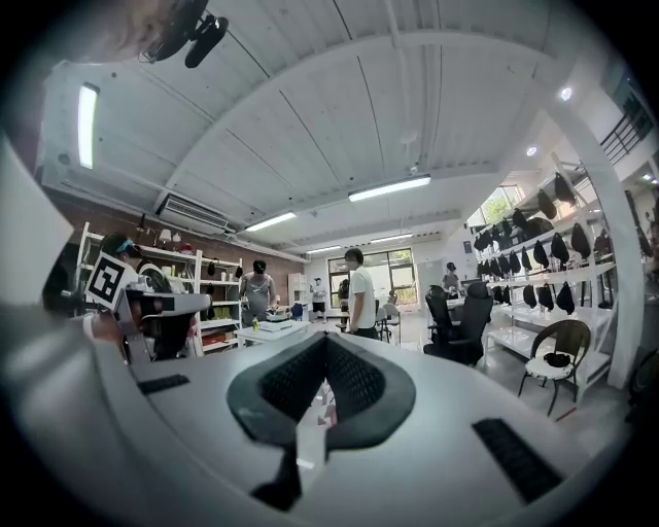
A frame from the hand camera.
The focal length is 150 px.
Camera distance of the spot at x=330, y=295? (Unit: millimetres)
Around 5488 millimetres
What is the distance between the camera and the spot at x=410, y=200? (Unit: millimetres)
Around 2916 millimetres
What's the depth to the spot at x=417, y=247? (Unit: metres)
Around 4.948 metres
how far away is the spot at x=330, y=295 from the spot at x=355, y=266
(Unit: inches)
Around 153.0 inches
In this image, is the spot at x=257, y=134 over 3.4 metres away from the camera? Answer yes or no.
No
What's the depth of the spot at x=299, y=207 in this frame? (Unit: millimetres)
Around 2852 millimetres
